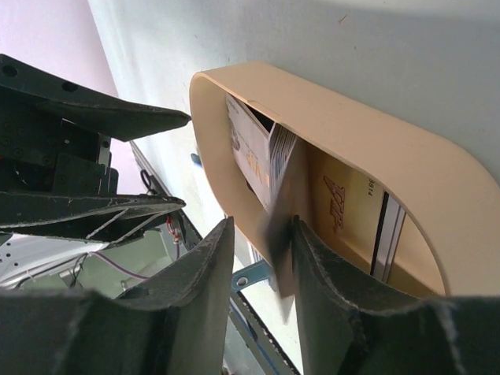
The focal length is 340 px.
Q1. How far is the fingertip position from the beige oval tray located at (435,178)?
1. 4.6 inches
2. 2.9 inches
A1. 2.

